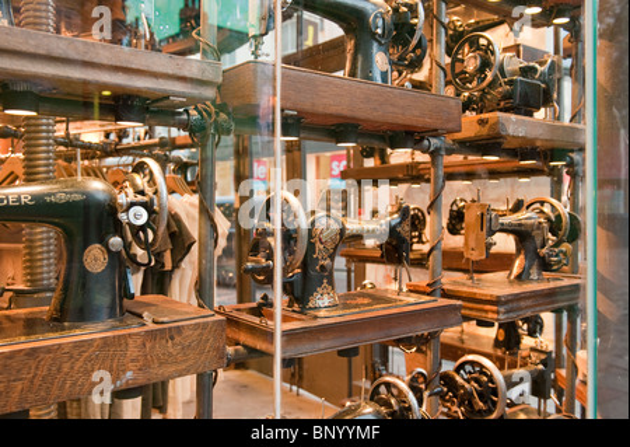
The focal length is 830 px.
Q1. Find the depth of the sewing machine balance wheel at pixel (268, 241). Answer in m.
A1. 1.48

Q2. For this image, determine the depth of the wooden display stand at pixel (338, 328). Answer in m.
A2. 1.57

Q3. Could you estimate how far the sewing machine hand wheel at pixel (157, 202) is from the camera? Answer in m.
A3. 1.45

Q4. closer to camera: the antique sewing machine at pixel (322, 254) or the point at (31, 379)?
A4. point at (31, 379)

Q5. Depth order question: does the point at (216, 163) come after the point at (60, 13) going away from the camera?
A5. yes

Q6. How far does the camera sit from the point at (457, 58)? Answer in m.
A6. 2.03

Q7. The sewing machine hand wheel at pixel (157, 202) is how far from the antique sewing machine at pixel (322, 254)? Answer in m.
A7. 0.37

